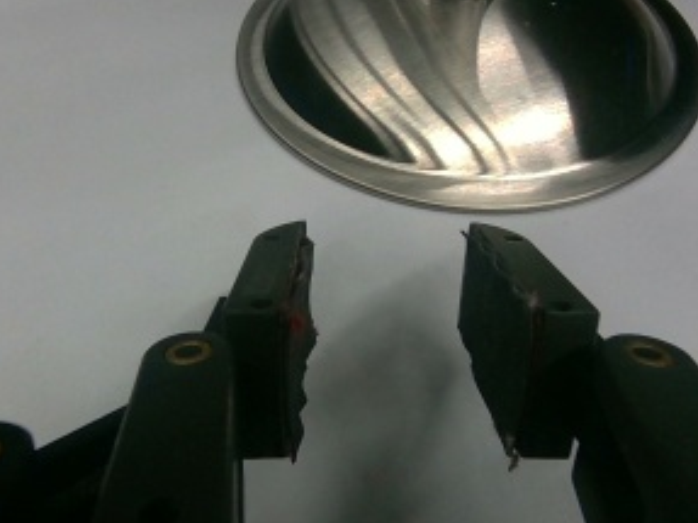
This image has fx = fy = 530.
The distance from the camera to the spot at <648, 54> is 6.4 inches.
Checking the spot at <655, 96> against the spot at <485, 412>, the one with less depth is the spot at <485, 412>.
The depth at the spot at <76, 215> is 5.5 inches.
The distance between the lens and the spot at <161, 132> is 6.1 inches.
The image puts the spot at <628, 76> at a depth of 6.2 inches.
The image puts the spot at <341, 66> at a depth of 6.4 inches.
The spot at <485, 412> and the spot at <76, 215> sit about 4.5 inches from each other.
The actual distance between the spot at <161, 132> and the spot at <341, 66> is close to 2.3 inches.
